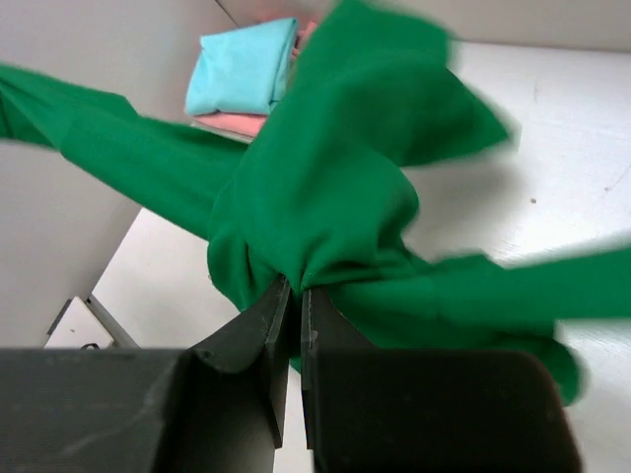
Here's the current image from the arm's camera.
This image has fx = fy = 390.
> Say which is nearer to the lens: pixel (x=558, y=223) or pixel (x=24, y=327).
Pixel (x=558, y=223)
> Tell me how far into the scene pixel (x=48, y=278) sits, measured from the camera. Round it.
Around 32 inches
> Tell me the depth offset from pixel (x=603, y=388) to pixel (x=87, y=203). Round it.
Around 17 inches
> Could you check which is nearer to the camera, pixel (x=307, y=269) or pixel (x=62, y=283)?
Pixel (x=307, y=269)
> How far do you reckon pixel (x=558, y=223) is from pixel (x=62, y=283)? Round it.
Around 37 inches
